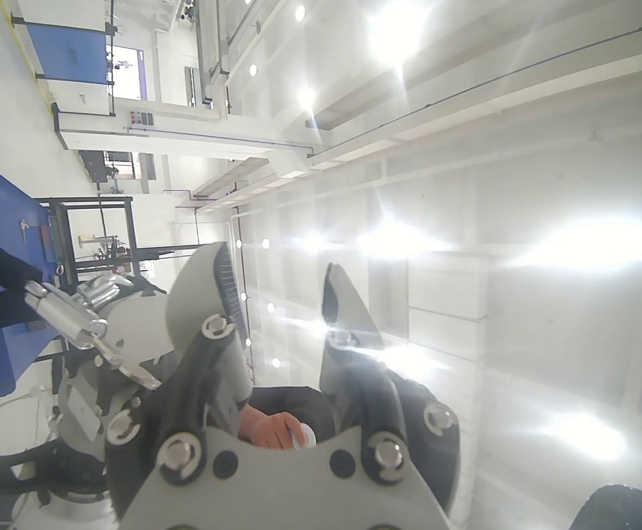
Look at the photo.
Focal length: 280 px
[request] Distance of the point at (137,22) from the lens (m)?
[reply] 5.22 m
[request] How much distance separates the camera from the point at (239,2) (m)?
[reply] 4.89 m
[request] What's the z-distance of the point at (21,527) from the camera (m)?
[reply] 0.16 m
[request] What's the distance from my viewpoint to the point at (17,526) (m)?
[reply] 0.16 m
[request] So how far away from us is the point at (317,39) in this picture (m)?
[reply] 4.47 m
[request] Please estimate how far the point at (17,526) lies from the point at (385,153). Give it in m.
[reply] 5.41 m
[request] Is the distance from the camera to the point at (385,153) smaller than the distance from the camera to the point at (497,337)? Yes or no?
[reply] No
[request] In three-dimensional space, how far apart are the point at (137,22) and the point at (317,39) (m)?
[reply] 4.11 m
